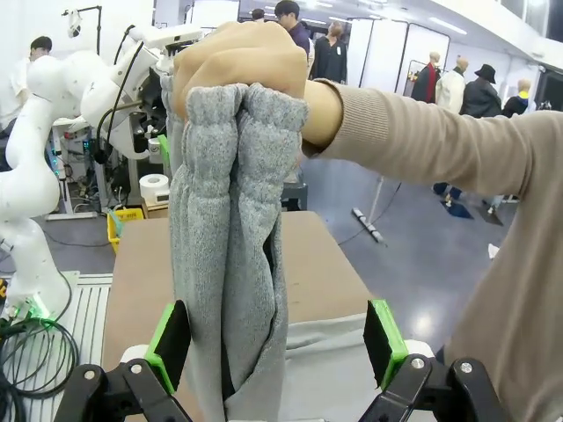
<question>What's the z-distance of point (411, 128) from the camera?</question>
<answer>286 millimeters.</answer>
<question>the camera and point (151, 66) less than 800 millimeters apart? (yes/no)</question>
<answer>Yes.</answer>
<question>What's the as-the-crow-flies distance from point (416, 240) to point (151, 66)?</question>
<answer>2631 millimeters.</answer>
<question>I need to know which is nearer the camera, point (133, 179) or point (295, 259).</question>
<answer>Point (295, 259).</answer>
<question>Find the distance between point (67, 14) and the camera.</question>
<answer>1718 millimeters.</answer>
